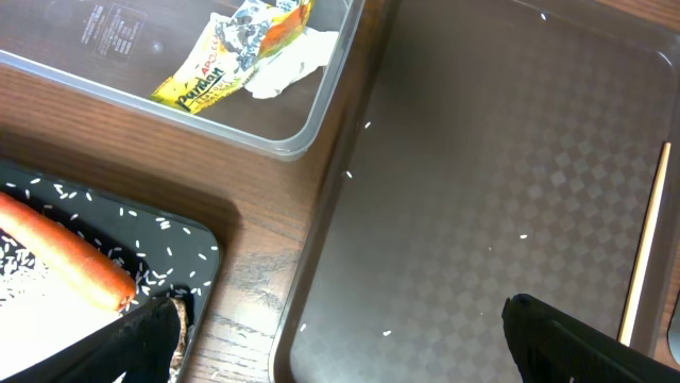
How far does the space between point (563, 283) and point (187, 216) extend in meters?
0.32

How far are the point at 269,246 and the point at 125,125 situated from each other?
0.16m

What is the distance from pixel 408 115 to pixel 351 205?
0.304ft

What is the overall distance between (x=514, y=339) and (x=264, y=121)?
247 millimetres

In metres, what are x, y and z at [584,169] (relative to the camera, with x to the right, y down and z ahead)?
(0.215, -0.020, 0.303)

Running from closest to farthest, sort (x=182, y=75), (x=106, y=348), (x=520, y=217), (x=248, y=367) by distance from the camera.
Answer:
1. (x=106, y=348)
2. (x=182, y=75)
3. (x=248, y=367)
4. (x=520, y=217)

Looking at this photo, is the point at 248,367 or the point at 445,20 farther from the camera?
the point at 445,20

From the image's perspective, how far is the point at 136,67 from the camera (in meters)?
0.29

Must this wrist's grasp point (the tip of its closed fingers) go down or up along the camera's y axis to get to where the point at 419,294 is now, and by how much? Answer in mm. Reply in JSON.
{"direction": "down", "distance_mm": 51}

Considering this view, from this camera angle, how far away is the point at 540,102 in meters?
0.31

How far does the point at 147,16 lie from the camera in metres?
0.29

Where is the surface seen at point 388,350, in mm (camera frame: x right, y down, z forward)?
(37, 129, 280)

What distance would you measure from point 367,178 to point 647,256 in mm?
255

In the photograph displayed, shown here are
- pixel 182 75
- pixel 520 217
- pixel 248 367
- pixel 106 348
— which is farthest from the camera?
pixel 520 217

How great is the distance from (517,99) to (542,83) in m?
0.03

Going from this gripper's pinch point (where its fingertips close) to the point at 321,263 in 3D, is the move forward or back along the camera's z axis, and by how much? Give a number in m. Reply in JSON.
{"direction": "forward", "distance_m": 0.187}

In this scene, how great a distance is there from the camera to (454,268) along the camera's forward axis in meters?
0.29

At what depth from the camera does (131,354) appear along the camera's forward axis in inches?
2.96

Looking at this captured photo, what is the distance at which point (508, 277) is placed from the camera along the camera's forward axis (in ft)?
0.95

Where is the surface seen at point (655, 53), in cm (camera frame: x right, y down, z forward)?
(28.9, -12.8, 31.6)

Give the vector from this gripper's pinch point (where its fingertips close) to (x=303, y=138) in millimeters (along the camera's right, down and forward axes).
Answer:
(-22, -65, 106)

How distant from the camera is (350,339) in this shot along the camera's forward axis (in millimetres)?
279

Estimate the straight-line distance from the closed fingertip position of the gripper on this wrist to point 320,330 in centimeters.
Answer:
20.0

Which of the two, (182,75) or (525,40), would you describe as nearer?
(182,75)

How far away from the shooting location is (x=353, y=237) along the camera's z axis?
286mm

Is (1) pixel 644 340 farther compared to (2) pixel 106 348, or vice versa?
(1) pixel 644 340

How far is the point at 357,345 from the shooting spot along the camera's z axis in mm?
279
